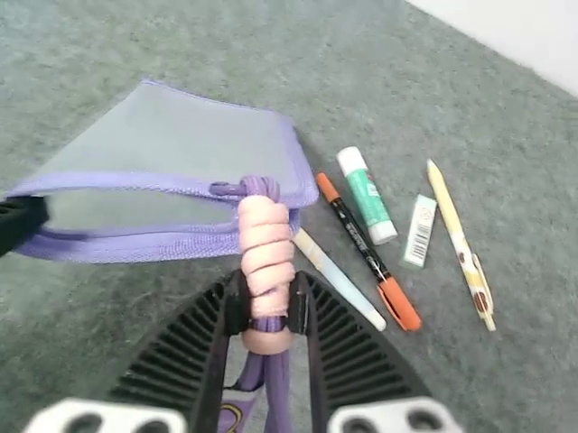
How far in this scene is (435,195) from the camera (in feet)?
1.14

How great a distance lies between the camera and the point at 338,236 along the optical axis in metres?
0.32

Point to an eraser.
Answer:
(419, 231)

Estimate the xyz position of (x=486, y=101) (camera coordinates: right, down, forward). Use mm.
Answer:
(182, -112, 396)

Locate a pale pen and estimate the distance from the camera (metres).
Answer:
[340,280], 0.304 metres

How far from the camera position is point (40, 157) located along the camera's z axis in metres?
0.32

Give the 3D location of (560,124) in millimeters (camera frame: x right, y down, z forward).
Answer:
(255, -91, 397)

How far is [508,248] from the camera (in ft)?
1.11

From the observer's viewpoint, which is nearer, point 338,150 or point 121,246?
point 121,246

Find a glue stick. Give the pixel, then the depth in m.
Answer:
[367,194], 0.320 m

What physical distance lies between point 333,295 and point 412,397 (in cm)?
3.9

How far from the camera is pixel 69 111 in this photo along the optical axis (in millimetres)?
336

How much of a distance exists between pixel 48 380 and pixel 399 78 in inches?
14.77

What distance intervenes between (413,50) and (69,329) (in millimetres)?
387

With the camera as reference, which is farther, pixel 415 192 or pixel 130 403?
pixel 415 192

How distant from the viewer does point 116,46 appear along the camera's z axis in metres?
0.37

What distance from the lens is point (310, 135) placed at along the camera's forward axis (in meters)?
0.36

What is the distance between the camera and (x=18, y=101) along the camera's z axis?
1.097ft

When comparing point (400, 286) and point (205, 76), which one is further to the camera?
point (205, 76)

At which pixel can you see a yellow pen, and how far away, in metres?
[461, 244], 0.324 metres

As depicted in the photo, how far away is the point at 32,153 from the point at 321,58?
0.26 metres

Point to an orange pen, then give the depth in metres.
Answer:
[367, 253], 0.313 metres
